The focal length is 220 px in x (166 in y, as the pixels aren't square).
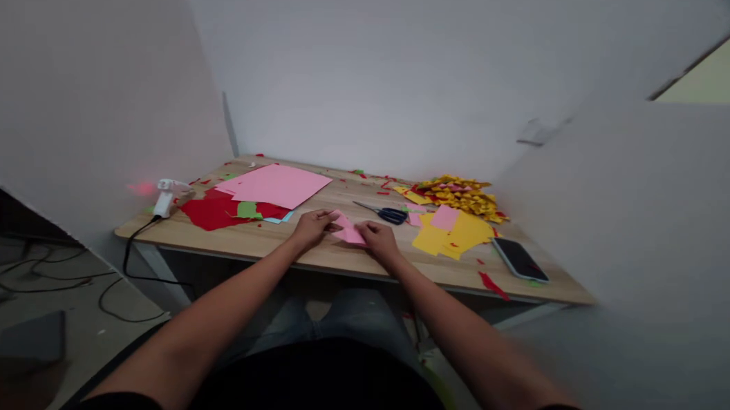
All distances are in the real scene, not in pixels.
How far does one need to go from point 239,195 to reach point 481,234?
2.242 ft

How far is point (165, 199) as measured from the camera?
0.40 metres

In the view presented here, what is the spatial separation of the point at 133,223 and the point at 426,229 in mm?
671

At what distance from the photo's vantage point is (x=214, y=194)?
51.8cm

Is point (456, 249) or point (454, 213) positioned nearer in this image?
point (456, 249)

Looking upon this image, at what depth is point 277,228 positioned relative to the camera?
18.77 inches

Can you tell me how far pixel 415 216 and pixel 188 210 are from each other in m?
0.60

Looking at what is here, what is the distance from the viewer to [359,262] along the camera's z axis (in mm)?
439

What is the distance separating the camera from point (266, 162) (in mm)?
765

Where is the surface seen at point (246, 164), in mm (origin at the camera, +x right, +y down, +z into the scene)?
(-420, -193, 716)

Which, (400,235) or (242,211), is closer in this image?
(242,211)

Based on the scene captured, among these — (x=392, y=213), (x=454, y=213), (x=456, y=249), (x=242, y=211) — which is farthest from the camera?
(x=454, y=213)

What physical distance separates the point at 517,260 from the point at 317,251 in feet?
1.59

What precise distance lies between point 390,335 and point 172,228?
0.52 m

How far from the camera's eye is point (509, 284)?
19.93 inches

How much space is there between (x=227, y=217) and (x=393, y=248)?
0.37 metres

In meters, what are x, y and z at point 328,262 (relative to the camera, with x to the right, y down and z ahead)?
(-0.073, 0.150, 0.421)

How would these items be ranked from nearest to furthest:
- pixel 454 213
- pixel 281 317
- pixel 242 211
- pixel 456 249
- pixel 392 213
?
1. pixel 281 317
2. pixel 242 211
3. pixel 456 249
4. pixel 392 213
5. pixel 454 213

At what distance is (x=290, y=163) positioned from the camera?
81.0cm

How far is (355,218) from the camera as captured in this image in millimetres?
560

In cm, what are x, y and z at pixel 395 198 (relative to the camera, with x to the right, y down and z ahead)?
(9.9, -3.0, 75.8)

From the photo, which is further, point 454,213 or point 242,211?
point 454,213

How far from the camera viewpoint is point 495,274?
1.712 feet
